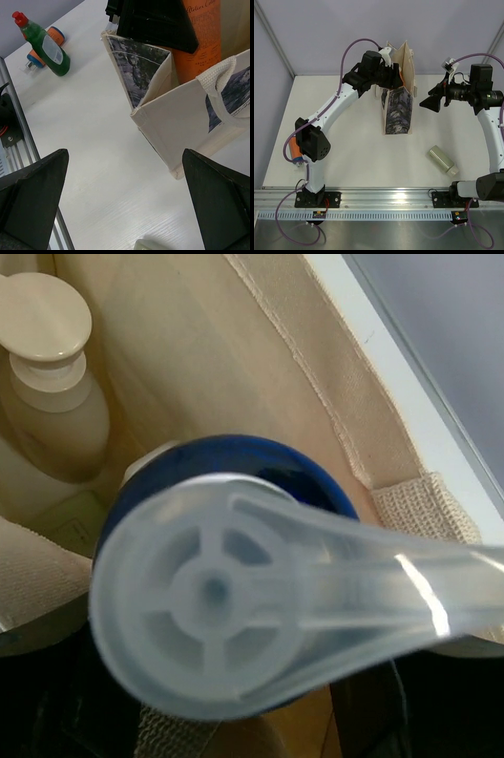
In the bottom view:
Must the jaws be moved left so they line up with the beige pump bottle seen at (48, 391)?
yes
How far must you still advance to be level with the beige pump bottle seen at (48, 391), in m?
0.120 m forward.
